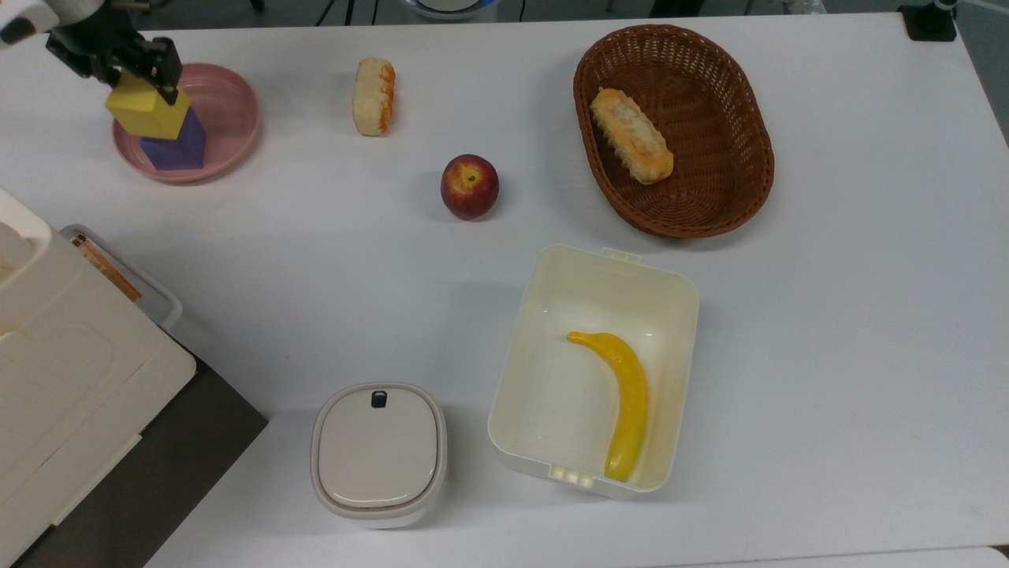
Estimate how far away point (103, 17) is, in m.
0.717
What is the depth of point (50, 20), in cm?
67.8
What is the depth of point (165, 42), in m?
0.780
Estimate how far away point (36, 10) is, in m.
0.663
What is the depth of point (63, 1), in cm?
66.7
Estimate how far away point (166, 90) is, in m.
0.850
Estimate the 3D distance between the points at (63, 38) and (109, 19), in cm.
5.1
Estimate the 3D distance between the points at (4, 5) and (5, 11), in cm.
0.6
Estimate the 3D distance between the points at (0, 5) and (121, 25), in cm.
10.8
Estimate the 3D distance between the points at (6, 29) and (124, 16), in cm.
11.4
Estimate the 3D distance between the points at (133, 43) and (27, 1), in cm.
11.8
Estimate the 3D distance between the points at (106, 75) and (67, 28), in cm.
13.0
